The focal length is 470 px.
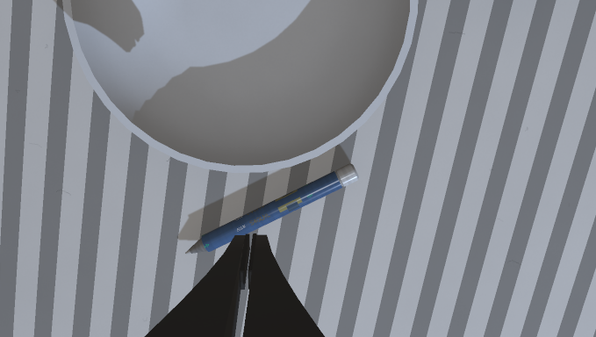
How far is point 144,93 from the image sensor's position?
0.190 m

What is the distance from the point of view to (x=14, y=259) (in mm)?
222

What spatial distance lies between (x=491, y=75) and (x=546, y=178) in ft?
0.186

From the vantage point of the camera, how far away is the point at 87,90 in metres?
0.205

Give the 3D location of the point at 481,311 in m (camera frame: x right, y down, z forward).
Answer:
(0.091, 0.071, 0.238)

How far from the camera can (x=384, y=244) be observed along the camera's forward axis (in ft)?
0.747

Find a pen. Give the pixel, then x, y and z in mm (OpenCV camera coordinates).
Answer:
(276, 209), at (-10, 18, 213)

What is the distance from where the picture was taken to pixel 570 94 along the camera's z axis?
21.5 cm

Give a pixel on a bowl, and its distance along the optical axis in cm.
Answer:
(240,45), 20.0 cm

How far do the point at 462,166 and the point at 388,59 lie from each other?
0.070 meters

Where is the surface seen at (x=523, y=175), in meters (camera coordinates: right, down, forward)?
(0.106, 0.003, 0.223)

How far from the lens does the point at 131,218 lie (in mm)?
220

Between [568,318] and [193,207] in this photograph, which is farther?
[568,318]

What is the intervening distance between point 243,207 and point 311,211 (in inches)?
1.26

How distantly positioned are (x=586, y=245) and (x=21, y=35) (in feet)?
0.914

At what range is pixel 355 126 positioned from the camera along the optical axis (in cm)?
18.3

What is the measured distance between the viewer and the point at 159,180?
21.6cm
